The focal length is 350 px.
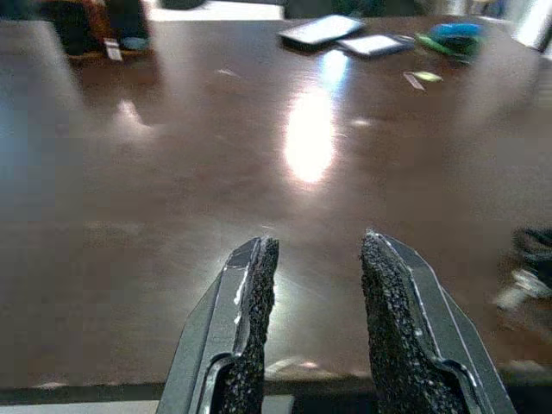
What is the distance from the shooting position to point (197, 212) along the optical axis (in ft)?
0.852

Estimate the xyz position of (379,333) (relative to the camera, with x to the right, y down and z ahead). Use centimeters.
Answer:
(2.5, 3.0, 8.5)

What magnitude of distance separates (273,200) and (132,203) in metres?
0.108

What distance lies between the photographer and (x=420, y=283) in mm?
79

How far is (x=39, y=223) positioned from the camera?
25.4cm

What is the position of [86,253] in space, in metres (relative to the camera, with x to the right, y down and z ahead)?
(-0.125, 0.029, 0.232)

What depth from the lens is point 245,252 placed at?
10.0 cm

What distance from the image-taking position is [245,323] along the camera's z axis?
0.074 m

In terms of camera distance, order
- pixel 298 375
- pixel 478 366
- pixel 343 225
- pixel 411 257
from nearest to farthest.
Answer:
pixel 478 366
pixel 411 257
pixel 298 375
pixel 343 225

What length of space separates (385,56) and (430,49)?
0.080 metres

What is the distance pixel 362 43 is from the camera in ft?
1.793

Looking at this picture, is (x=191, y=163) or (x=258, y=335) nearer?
(x=258, y=335)

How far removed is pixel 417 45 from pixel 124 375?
58.0 centimetres

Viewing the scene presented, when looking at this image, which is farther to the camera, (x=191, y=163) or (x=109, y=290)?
(x=191, y=163)

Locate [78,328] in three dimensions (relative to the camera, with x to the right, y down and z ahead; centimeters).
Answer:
(-10.8, 6.5, 19.1)

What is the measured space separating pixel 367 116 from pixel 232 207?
193 millimetres

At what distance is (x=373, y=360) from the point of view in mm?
91

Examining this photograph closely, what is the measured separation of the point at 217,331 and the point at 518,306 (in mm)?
196

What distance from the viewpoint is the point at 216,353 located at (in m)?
0.067

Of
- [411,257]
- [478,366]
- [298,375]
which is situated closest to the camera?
[478,366]

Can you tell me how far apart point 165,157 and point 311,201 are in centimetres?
14.1

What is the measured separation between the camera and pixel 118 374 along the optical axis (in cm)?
17.1

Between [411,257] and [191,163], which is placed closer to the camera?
[411,257]
